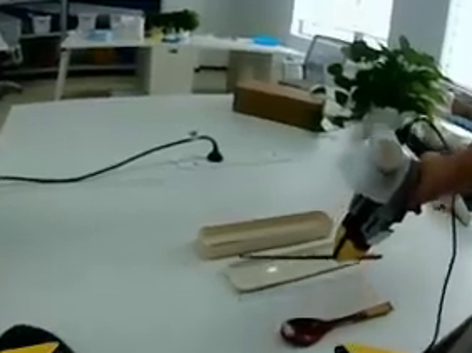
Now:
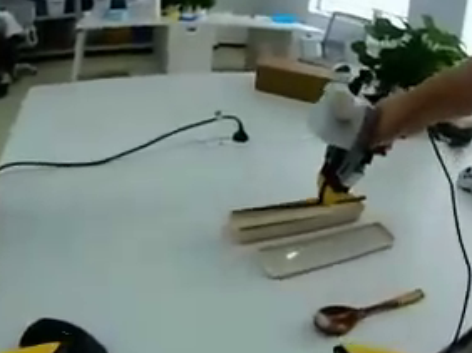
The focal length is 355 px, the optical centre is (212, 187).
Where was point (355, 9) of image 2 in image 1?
[336, 31]
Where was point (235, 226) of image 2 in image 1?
[206, 242]
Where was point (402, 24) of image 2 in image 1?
[378, 45]
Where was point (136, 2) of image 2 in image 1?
[120, 23]
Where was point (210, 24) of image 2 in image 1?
[192, 46]
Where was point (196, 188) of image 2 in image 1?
[170, 205]
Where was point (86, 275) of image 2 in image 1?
[61, 286]
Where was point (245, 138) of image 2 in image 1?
[219, 158]
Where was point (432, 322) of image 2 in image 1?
[403, 332]
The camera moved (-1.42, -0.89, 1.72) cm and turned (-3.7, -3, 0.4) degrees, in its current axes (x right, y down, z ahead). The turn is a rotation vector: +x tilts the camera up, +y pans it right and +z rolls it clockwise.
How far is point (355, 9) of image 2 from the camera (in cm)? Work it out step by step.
Match in image 1: (336, 31)
Lens distortion: too large to triangulate
Depth by eye: about 344.9 cm
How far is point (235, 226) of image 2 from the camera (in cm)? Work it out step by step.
Match in image 1: (206, 242)
Lens distortion: small
Corrected for the turn = (206, 242) rotated by (3.7, 3, -0.4) degrees = (225, 219)
Shift in x = 225 - 235 = -10 px
Pixels from centre = 225 - 212 = 13 px
Depth = (focal length * move right - pixels from centre * move ahead) / shift = (355 * (-1.42) - 13 * 1.72) / (-10) = (-504.1 - 22.36) / (-10) = -526.46 / (-10) = 52.6 cm
